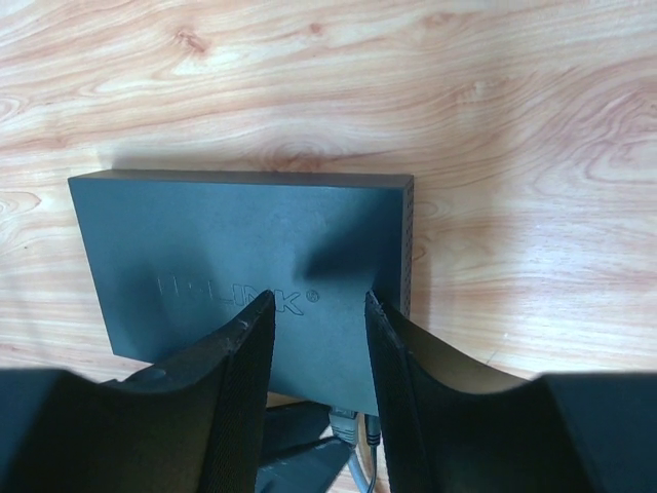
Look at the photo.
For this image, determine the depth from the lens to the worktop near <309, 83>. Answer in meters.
0.156 m
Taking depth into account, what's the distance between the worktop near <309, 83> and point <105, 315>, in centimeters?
15.8 cm
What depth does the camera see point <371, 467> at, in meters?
0.213 m
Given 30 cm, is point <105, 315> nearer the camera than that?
Yes
